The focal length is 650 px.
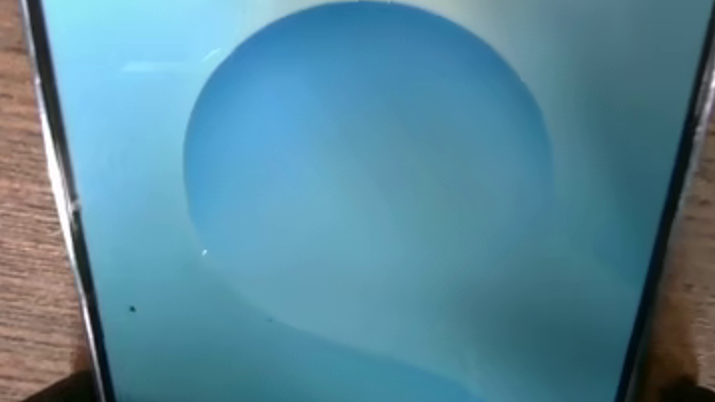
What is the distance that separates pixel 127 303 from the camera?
3.37 inches

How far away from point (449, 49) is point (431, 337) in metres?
0.038

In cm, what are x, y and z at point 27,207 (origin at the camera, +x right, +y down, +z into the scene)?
(-4.3, 0.1, 8.7)

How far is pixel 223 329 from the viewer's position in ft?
0.280

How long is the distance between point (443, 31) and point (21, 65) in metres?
0.051

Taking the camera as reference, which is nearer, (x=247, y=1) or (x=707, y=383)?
(x=247, y=1)

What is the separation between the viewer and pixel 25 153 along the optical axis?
0.084 metres

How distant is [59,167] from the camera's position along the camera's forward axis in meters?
0.082

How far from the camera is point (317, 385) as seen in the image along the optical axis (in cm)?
8.8

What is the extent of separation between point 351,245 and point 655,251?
3.9cm

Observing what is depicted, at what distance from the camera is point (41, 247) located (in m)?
0.090

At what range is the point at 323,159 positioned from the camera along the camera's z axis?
7.4 cm

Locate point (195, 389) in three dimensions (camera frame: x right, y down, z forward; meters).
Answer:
(-0.022, 0.026, 0.090)

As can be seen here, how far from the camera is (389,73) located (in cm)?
7.0

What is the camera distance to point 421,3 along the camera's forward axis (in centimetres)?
6.6

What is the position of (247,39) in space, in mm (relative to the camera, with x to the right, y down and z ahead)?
(-12, -17, 69)

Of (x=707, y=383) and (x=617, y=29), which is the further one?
(x=707, y=383)

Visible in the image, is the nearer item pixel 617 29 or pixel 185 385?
pixel 617 29

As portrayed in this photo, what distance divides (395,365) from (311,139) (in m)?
0.033

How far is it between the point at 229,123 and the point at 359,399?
0.137 feet
